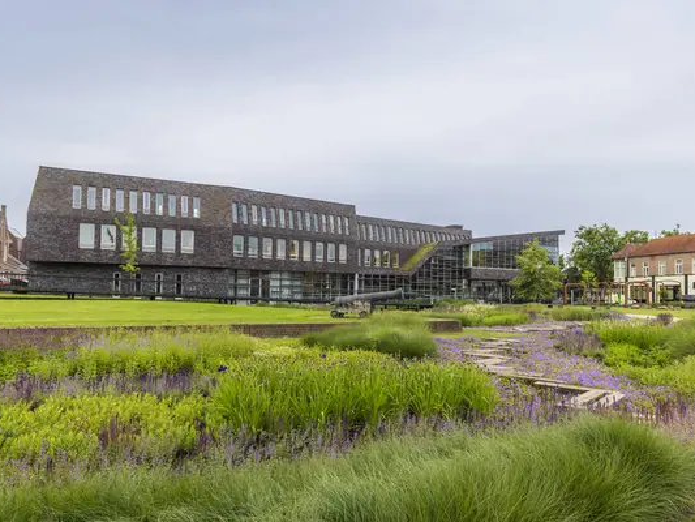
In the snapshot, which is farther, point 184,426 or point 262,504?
point 184,426

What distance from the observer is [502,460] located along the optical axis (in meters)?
3.12

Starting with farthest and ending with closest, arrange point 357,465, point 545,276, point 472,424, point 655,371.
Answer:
point 545,276 → point 655,371 → point 472,424 → point 357,465

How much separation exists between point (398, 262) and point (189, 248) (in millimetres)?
27626

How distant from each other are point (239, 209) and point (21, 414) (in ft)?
150

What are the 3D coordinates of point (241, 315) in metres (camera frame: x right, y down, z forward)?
(-4.18, 2.15, 21.29)

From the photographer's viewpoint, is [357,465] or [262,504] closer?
[262,504]

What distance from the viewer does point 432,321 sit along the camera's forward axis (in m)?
17.6

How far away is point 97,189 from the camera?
139 feet

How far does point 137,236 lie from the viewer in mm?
43797

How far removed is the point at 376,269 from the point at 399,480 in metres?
57.7

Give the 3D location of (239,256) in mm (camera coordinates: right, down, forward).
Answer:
(-9864, -411, 49044)

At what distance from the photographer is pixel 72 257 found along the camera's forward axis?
41.0m

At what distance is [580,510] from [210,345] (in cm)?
699

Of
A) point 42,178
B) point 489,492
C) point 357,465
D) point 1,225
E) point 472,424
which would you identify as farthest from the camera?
point 1,225

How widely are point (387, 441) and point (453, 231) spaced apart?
2839 inches

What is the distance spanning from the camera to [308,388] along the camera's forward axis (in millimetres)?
5091

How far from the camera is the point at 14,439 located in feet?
13.9

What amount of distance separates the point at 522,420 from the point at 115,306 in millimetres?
21002

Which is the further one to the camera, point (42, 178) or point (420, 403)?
point (42, 178)

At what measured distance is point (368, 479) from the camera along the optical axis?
2928 millimetres

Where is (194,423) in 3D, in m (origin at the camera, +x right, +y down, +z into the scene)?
(-1.39, 1.48, 4.90)

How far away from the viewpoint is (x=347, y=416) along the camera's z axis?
4813 mm
